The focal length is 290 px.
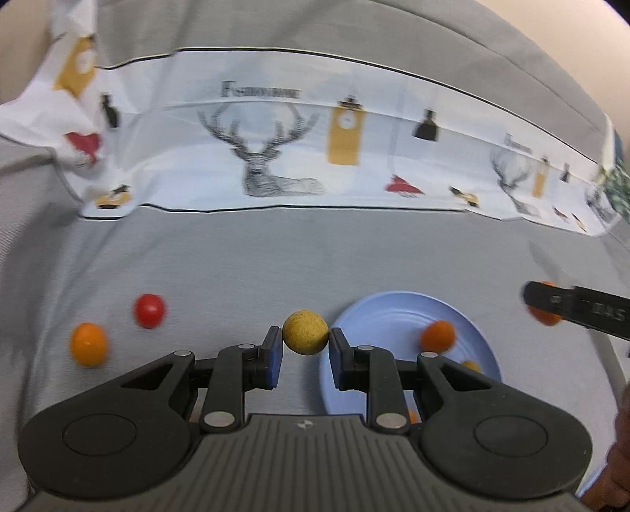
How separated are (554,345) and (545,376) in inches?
2.84

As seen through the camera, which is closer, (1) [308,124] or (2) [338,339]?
(2) [338,339]

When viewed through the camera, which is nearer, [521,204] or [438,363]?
[438,363]

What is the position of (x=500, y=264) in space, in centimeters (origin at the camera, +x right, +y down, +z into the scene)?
(32.0, 0.1, 41.2)

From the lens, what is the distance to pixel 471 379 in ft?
0.247

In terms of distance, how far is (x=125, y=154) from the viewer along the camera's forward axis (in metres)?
0.397

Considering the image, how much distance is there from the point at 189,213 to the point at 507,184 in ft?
2.410

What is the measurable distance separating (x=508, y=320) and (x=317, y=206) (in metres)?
0.324

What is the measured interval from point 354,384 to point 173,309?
0.224 meters

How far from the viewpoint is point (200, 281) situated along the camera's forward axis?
296 mm

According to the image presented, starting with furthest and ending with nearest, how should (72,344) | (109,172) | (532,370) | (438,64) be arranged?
(438,64), (109,172), (532,370), (72,344)

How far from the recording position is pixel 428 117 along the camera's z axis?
49.0cm

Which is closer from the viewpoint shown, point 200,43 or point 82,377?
point 82,377

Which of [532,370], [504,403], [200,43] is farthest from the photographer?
[200,43]

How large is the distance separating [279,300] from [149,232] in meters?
0.180

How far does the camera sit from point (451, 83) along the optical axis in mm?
450

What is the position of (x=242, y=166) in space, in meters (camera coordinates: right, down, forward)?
(-0.107, -0.160, 0.453)

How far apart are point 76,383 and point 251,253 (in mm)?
241

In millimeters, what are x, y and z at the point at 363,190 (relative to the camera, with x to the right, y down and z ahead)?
(92, -123, 474)

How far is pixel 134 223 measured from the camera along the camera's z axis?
1.055 ft

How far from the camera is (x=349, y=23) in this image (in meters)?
0.361

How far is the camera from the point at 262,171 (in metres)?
0.456

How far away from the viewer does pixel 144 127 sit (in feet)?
1.256
